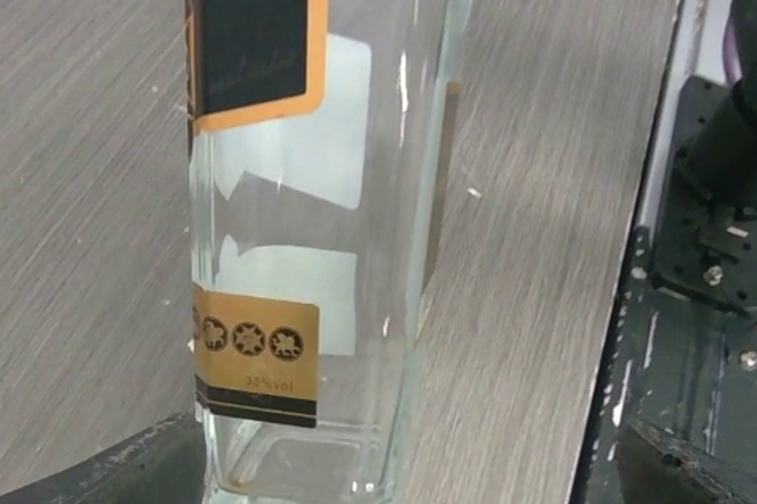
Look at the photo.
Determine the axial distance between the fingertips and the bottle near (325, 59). It's 71 mm.
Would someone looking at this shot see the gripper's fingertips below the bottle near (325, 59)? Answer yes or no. Yes.
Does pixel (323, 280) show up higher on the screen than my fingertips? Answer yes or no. Yes.
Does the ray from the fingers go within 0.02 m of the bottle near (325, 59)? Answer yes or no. no
